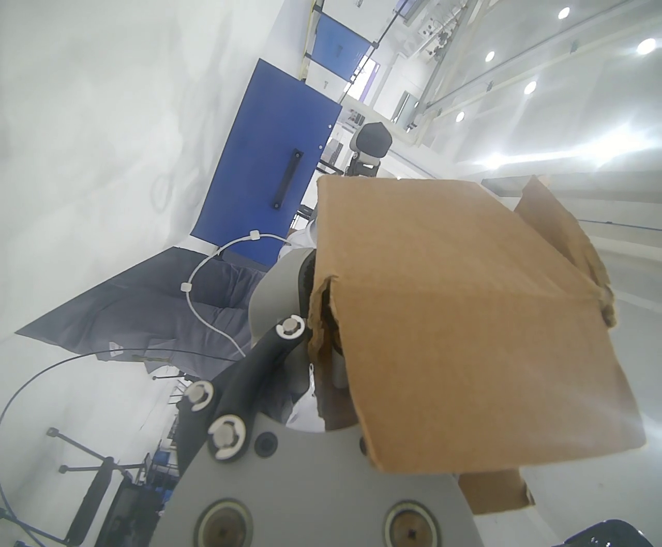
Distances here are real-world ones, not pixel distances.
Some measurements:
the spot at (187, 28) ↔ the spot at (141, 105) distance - 83 millimeters.
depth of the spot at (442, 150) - 6853 millimeters.
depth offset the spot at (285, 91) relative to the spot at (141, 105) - 315 millimeters.
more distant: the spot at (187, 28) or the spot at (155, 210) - The spot at (155, 210).
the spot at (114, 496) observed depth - 1603 millimeters.
